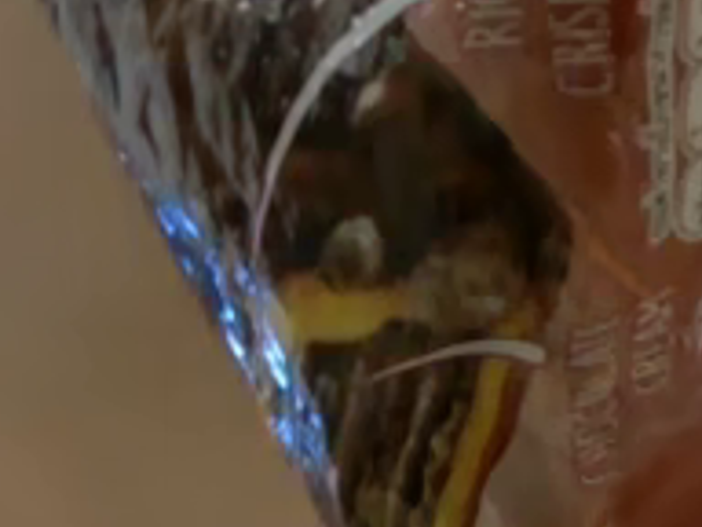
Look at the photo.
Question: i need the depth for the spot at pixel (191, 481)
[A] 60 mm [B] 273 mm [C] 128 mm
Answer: [B]

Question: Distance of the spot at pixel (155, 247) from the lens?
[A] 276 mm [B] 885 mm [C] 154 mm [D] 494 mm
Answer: [A]

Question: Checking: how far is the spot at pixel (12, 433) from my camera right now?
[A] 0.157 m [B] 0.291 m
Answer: [B]

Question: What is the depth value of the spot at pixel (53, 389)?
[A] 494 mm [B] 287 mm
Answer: [B]

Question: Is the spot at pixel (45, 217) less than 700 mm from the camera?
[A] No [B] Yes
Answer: [B]

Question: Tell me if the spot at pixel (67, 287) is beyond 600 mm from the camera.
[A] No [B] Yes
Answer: [A]

